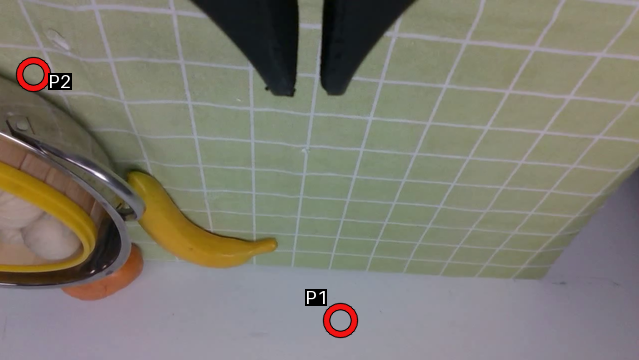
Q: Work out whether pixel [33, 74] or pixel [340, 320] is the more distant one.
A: Ranking pixel [33, 74] and pixel [340, 320] by depth, the farther comes out as pixel [340, 320].
